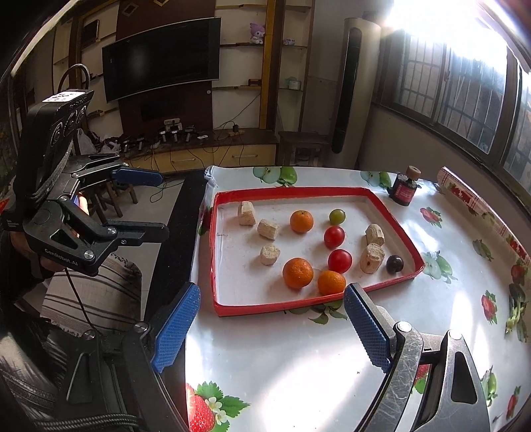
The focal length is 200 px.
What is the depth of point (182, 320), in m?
0.089
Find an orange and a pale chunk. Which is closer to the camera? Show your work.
Orange: at (297, 272), depth ≈ 22.5 cm
Pale chunk: at (373, 254), depth ≈ 25.2 cm
Depths: 22.5 < 25.2
Closer to the camera: orange
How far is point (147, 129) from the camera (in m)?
1.725
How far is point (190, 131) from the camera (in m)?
1.719
